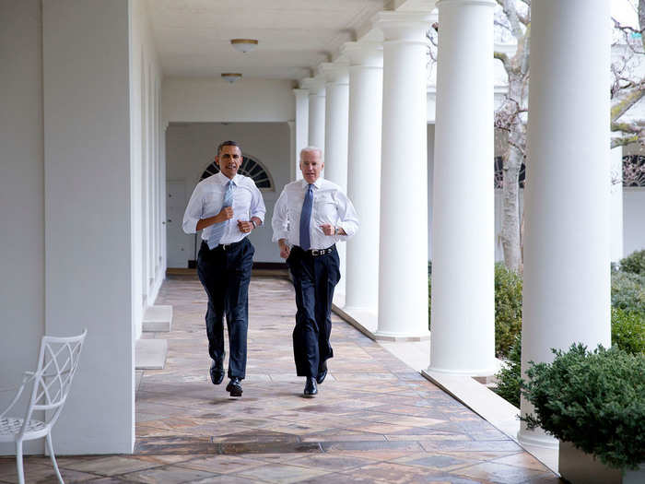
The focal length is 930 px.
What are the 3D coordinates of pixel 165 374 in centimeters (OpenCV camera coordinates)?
(-132, 112, 780)

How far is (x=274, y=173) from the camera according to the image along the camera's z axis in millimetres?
24281

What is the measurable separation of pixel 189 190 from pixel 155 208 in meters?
9.07

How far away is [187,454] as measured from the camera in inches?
204

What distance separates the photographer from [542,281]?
5.21m

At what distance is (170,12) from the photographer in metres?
11.5

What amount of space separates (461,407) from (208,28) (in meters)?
7.75

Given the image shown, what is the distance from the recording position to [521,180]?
78.0 feet

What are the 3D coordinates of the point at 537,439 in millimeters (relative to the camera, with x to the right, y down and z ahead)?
(1250, 1146, 5383)

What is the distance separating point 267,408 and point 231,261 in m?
1.11

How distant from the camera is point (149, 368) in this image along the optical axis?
801cm

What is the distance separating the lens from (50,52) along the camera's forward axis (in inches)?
196

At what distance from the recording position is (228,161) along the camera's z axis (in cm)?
686

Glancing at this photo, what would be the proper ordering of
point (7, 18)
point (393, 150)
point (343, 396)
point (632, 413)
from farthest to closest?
point (393, 150) > point (343, 396) > point (7, 18) > point (632, 413)

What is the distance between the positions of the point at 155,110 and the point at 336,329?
223 inches

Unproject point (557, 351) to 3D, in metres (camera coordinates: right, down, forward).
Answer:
(1.24, 0.58, 4.90)

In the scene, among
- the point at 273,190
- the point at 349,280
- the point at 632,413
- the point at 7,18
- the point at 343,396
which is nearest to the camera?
the point at 632,413

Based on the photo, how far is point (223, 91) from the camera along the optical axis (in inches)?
738

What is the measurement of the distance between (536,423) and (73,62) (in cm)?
309

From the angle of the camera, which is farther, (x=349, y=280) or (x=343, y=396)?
(x=349, y=280)

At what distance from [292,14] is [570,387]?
808 cm

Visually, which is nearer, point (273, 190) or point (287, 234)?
point (287, 234)
